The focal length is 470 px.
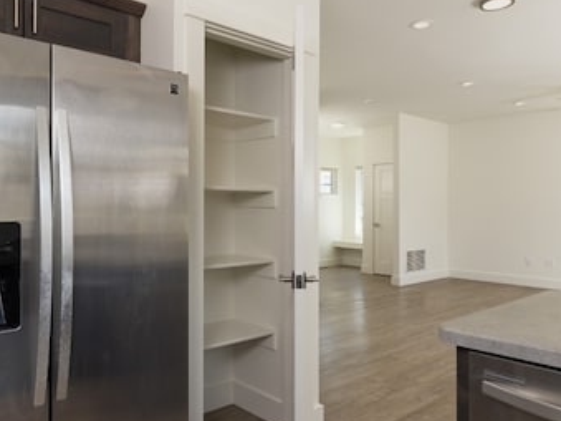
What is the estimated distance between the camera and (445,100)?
6648 millimetres

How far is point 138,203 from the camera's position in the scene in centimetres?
168

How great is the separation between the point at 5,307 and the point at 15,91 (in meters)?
0.67

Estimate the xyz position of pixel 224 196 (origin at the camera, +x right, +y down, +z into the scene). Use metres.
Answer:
(-0.36, -0.09, 2.94)

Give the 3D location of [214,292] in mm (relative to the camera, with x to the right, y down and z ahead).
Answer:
(-413, 501, 2886)

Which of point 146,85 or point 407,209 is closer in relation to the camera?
point 146,85

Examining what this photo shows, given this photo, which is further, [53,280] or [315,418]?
[315,418]

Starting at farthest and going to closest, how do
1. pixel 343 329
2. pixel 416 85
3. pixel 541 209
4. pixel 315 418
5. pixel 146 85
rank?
pixel 541 209
pixel 416 85
pixel 343 329
pixel 315 418
pixel 146 85

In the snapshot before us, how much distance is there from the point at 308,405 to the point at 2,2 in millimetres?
2409

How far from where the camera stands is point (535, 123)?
7429mm

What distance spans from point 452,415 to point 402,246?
187 inches

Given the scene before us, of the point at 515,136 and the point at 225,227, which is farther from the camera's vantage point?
the point at 515,136

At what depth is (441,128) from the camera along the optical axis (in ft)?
27.5

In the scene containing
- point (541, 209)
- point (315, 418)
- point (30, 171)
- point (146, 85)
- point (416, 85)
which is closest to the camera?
point (30, 171)

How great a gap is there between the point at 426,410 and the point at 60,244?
2499mm

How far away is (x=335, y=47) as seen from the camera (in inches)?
173

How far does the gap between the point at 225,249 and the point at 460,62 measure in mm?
3443

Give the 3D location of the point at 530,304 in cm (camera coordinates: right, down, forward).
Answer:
(78, 29, 153)

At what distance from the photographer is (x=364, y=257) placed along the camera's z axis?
8910mm

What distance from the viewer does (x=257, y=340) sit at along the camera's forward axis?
2.82 m

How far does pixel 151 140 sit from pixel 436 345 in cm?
347

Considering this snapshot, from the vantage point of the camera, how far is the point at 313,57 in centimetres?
265

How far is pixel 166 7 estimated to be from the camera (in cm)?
208
